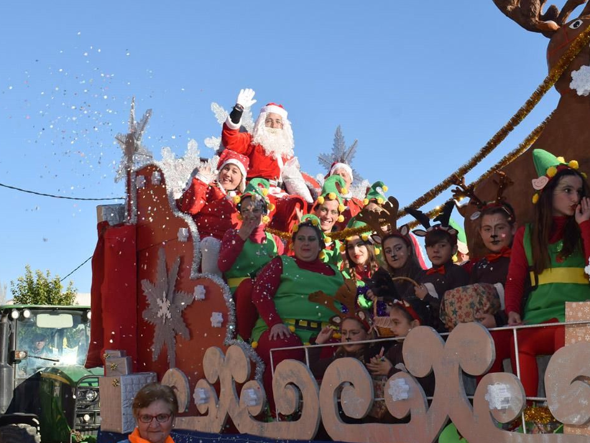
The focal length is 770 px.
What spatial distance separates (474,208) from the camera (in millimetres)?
4478

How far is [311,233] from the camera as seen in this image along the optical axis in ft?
15.9

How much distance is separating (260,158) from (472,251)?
3.93 meters

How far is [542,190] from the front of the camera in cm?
326

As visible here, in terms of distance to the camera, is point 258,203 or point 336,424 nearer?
point 336,424

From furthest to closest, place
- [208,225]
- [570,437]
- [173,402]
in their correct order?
[208,225]
[173,402]
[570,437]

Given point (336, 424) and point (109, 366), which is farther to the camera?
point (109, 366)

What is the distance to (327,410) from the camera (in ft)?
12.4

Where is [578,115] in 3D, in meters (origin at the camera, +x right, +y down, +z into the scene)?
(1.40, -0.52, 3.75)

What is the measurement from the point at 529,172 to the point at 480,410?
1545 millimetres

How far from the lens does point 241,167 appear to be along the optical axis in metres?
6.63

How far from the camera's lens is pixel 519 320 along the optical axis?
3.14 meters

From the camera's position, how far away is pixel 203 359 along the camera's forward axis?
497 centimetres

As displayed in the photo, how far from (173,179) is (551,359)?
3.66 metres

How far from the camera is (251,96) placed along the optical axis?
27.5 ft

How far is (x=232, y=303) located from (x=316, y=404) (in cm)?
120

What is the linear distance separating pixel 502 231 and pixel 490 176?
2.15 ft

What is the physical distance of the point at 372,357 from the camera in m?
3.87

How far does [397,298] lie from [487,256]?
50cm

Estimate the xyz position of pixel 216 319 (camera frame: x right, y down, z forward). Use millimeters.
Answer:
(-498, 623, 4903)

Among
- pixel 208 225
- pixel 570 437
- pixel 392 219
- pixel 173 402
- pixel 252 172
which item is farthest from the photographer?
pixel 252 172

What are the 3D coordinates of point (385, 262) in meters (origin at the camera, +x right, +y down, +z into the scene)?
(0.54, 0.25, 4.56)

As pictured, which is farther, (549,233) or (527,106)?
(527,106)
